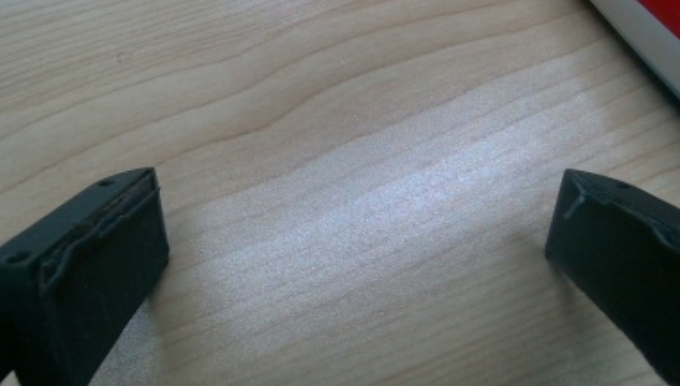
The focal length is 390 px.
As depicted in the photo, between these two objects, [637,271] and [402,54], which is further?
[402,54]

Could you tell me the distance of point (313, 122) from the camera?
0.369 feet

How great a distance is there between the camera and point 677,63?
108 millimetres

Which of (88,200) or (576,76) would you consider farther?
(576,76)

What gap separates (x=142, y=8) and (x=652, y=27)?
15.5 centimetres

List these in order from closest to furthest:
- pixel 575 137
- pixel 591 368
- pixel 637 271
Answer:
pixel 637 271 < pixel 591 368 < pixel 575 137

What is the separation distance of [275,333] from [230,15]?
100 mm

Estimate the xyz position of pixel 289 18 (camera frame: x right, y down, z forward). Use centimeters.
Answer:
(-1.6, -5.7, 12.6)

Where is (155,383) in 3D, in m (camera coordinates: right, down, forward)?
(-0.042, 0.043, 0.087)

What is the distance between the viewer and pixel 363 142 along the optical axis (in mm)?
111

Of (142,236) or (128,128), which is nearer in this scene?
(142,236)

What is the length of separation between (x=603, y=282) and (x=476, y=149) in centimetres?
5.2

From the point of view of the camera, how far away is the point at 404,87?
118 millimetres

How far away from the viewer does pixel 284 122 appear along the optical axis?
0.368 ft

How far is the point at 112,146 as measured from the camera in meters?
0.107

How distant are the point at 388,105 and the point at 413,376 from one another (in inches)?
2.87

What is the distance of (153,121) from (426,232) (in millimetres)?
83

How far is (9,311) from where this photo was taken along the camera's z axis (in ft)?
0.175

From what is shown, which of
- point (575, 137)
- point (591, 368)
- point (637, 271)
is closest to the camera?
point (637, 271)

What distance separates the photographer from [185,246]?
0.098 meters

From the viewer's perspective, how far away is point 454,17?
0.424 ft

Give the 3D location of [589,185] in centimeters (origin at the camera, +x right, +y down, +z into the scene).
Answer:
(4.5, -0.1, 7.0)

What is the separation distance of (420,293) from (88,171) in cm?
9.4
